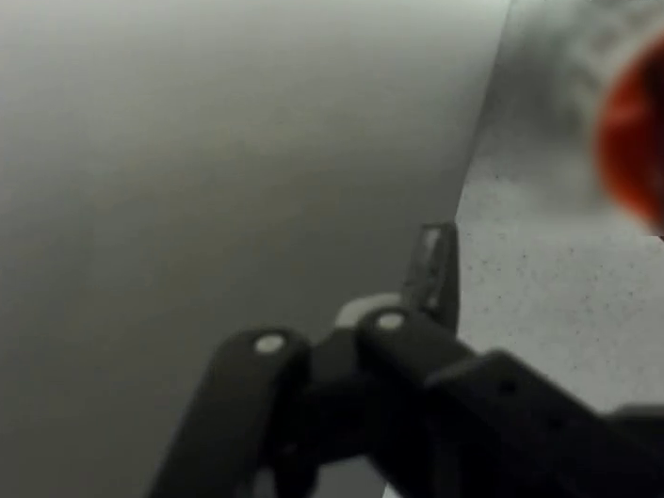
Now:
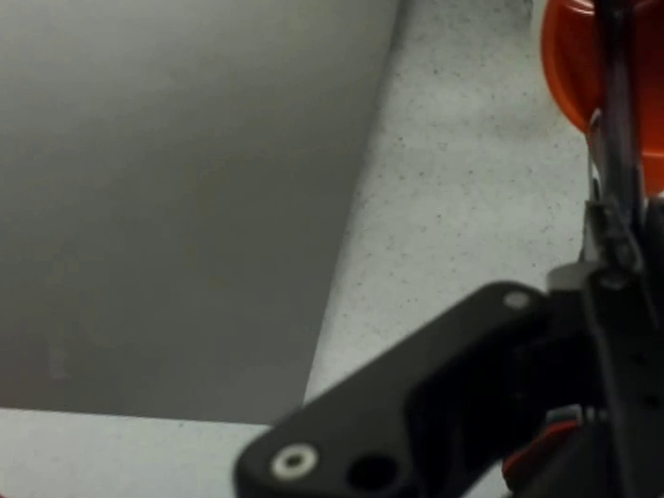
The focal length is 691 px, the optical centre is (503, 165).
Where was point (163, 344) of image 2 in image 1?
hidden
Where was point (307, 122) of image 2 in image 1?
[402, 227]
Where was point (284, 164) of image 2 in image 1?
[382, 264]
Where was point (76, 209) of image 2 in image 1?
[209, 323]
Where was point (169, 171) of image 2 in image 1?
[289, 281]
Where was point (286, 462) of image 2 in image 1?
on the gripper
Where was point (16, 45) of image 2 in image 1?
[180, 189]
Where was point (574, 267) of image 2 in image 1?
on the gripper
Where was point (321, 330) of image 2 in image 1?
hidden
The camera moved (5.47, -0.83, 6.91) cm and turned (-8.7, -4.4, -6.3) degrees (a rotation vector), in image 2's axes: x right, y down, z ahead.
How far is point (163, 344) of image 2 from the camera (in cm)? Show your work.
Same point in image 1: hidden, so can't triangulate
Estimated depth ≈ 34.0 cm
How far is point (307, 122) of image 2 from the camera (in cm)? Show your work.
Same point in image 1: (402, 227)
Lens distortion: small
With the camera's turn undone = (402, 227) rotated by (8.7, 4.4, 6.3) degrees = (455, 113)
Parallax in x = 455 - 307 = 148 px
Pixels from centre = 455 - 503 = -48 px
Depth = (focal length * move right - pixels from centre * move ahead) / parallax = (691 * 5.47 - (-48) * 6.91) / 148 = (3779.77 - (-331.68)) / 148 = 4111.45 / 148 = 27.8 cm
